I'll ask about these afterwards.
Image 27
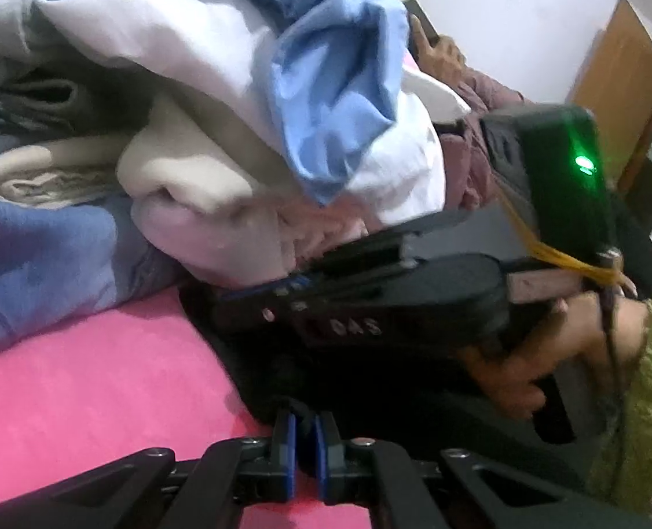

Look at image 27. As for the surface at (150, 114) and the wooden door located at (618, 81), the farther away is the wooden door located at (618, 81).
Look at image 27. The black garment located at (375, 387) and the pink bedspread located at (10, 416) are 18.8 centimetres apart.
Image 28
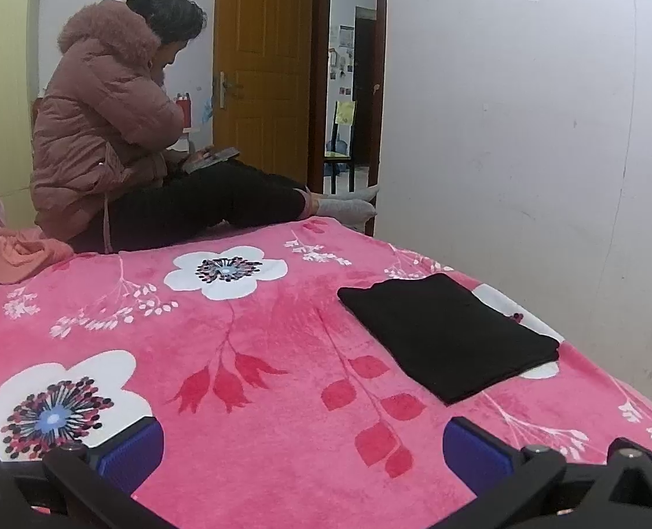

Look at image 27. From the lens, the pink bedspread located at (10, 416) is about 12.0 centimetres away.
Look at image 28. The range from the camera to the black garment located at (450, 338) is 58.9 centimetres.
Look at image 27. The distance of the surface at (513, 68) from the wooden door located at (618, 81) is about 60.9 centimetres.
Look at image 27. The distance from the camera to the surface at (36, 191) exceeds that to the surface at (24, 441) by 6.2 centimetres.
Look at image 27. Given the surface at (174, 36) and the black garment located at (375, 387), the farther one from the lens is the black garment located at (375, 387).
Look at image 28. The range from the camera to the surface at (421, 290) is 72.3 centimetres.
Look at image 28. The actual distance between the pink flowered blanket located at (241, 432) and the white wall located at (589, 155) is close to 125.7 centimetres.
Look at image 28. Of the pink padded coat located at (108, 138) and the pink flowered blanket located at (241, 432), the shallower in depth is the pink flowered blanket.
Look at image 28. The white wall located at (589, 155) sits 112.5 centimetres from the camera.
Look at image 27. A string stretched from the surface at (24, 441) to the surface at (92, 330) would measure 7.8 centimetres.
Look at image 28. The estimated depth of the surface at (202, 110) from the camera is 207.2 centimetres.
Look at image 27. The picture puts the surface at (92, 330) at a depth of 18.7 centimetres.
